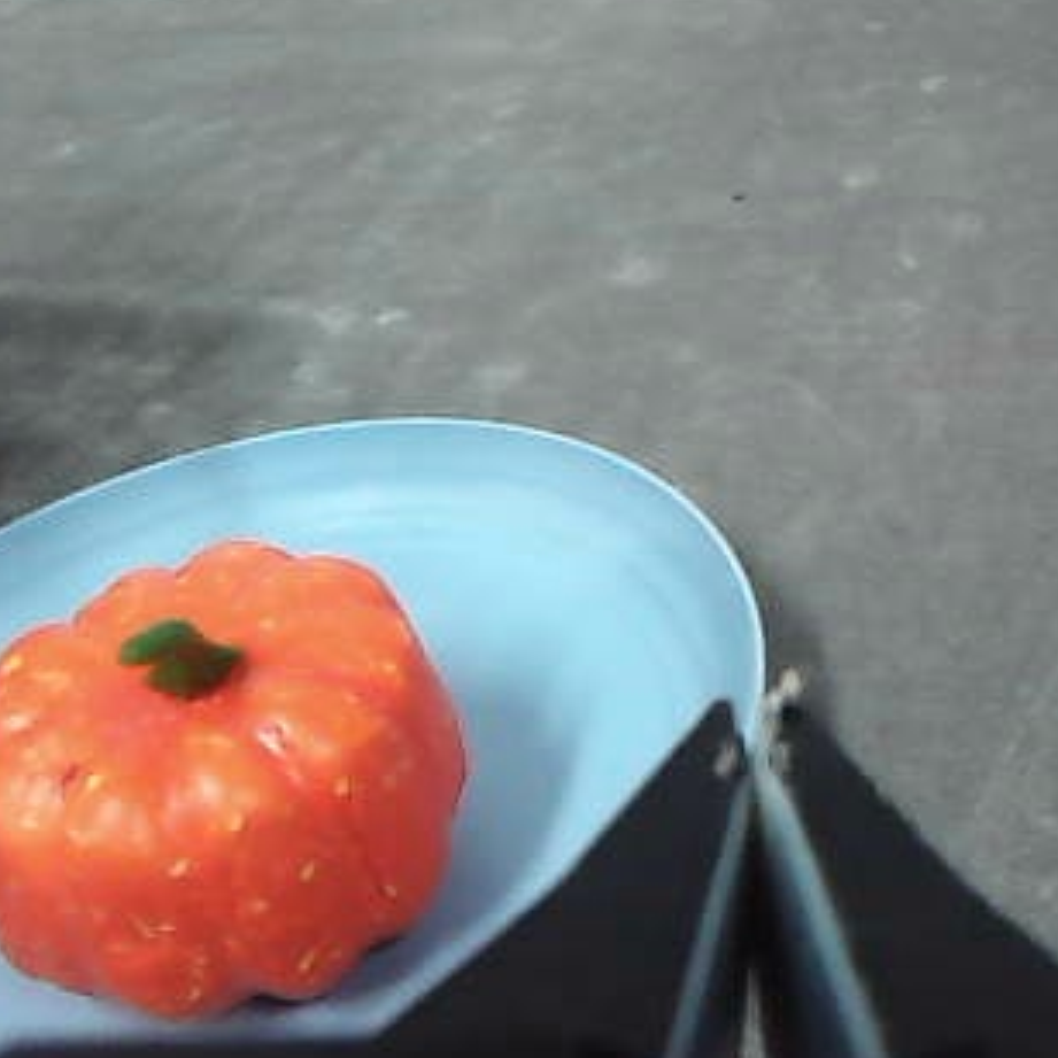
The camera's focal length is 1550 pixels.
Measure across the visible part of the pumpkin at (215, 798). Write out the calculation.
Actual span ≈ 7.9 cm
Edges: (136, 570), (284, 996)
Span in pixels = √((284 - 136)² + (996 - 570)²) = 451 px
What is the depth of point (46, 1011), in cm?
26.4
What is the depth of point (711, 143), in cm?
55.2
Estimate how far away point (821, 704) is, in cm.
30.9
